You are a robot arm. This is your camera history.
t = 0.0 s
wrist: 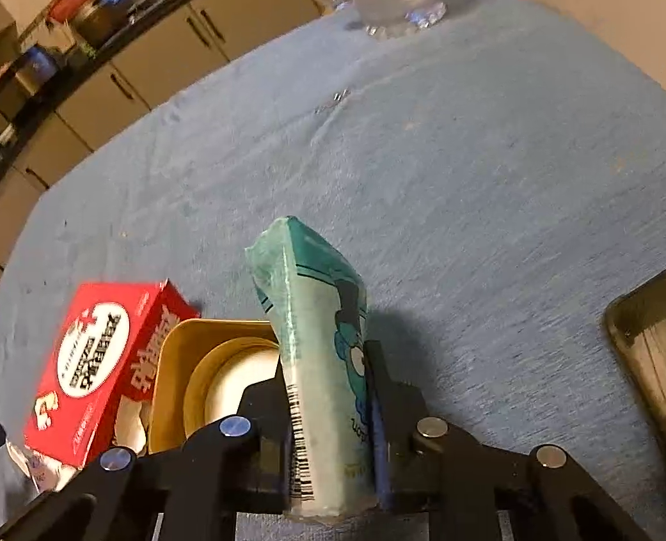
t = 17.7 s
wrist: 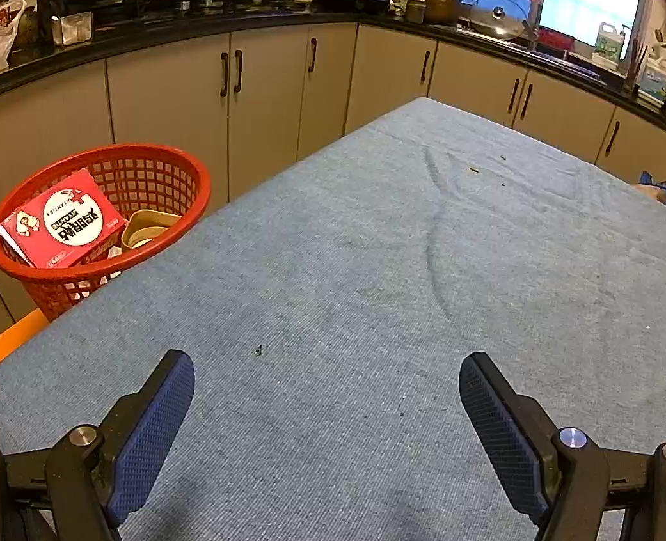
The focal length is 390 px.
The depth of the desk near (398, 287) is 256 millimeters.
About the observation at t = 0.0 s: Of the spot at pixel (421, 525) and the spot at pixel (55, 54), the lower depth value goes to the spot at pixel (421, 525).
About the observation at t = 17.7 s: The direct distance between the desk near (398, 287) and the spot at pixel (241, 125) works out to 1039 millimeters.
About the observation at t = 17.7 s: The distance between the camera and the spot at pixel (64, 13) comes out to 578 millimeters.
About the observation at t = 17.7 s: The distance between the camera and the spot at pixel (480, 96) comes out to 1341 millimeters.
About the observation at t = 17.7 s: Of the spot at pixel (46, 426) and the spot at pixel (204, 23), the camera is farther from the spot at pixel (204, 23).
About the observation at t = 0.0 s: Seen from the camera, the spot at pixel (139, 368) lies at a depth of 171 millimeters.
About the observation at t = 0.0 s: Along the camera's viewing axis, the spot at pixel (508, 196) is 165 millimeters out.
